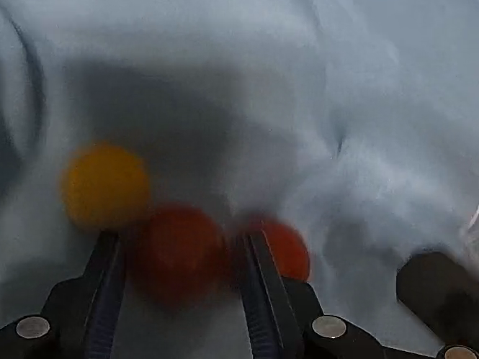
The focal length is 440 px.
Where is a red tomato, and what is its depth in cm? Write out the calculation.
Pixel: (177, 261)
Edge pixels: (143, 291), (213, 221)
Apparent size = √((213 - 143)² + (291 - 221)²) = 99 px
Actual size ≈ 2.8 cm
Distance from the camera = focal length · actual size / apparent size = 440 · 2.8 / 99 = 12.4 cm
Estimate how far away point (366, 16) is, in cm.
22.9
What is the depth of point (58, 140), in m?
0.129
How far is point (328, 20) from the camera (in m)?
0.207
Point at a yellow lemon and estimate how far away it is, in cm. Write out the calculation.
Pixel: (105, 187)
Edge pixels: (61, 189), (149, 182)
Apparent size = √((149 - 61)² + (189 - 182)²) = 88 px
Actual size ≈ 2.5 cm
Distance from the camera = focal length · actual size / apparent size = 440 · 2.5 / 88 = 12.5 cm
